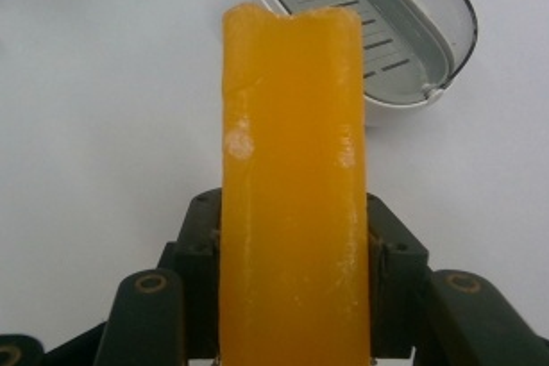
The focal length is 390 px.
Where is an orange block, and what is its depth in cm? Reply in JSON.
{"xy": [294, 291], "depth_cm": 7.6}
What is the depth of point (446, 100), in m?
0.248
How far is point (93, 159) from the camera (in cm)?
22.8
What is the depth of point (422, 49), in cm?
21.3
